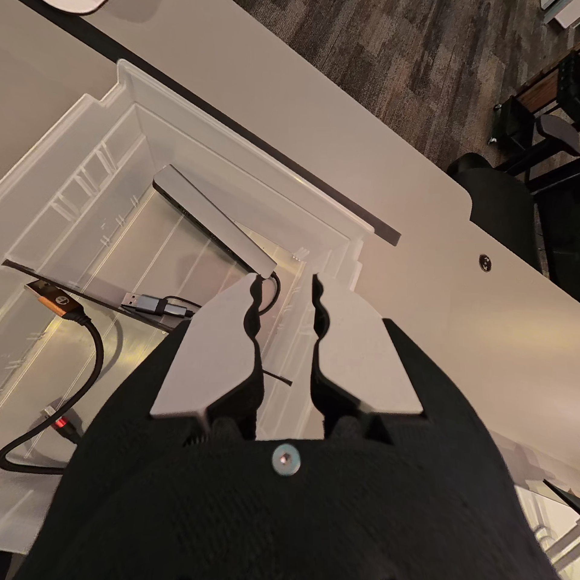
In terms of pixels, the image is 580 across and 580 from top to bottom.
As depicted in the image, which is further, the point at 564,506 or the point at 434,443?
the point at 564,506

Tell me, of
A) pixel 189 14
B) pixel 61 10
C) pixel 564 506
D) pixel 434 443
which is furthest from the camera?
pixel 564 506

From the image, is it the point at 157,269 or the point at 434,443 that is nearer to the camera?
the point at 434,443

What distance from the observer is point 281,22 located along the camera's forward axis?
4.106ft

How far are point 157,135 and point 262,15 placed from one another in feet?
5.269

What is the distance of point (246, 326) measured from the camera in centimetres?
9.3

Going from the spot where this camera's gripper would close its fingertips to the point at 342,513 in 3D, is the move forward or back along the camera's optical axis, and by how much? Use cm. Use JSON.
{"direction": "back", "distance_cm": 10.2}

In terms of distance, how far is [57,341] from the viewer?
0.203 metres

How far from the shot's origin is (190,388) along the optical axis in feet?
0.226

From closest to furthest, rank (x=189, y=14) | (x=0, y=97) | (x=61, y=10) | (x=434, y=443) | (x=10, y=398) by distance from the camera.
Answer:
1. (x=434, y=443)
2. (x=10, y=398)
3. (x=0, y=97)
4. (x=61, y=10)
5. (x=189, y=14)

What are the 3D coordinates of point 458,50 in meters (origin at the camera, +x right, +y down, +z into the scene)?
(1.221, -1.737, 1.768)

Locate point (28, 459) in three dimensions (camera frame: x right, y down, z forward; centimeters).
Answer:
(-20.0, 13.0, 18.6)

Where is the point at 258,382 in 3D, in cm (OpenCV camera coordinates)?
(-1.0, 2.9, 7.5)

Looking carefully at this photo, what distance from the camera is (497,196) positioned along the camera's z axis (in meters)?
0.873

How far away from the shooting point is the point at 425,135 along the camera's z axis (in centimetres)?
150.1

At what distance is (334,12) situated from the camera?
4.574ft

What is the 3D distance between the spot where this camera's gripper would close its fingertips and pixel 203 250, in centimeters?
14.5

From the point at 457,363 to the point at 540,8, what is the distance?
409.2cm

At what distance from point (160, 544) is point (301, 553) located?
23mm

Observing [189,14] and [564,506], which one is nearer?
[189,14]

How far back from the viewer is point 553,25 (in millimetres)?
2410

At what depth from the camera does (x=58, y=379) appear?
0.200 meters

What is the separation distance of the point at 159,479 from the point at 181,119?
21.7 cm

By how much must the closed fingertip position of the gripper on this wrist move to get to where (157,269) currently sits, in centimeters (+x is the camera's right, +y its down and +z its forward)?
(-12.8, -1.3, 9.2)

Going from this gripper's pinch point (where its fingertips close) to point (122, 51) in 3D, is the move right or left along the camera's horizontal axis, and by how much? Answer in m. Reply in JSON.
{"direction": "left", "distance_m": 0.175}

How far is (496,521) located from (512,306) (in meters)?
0.578

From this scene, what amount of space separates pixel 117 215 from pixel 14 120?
0.123 meters
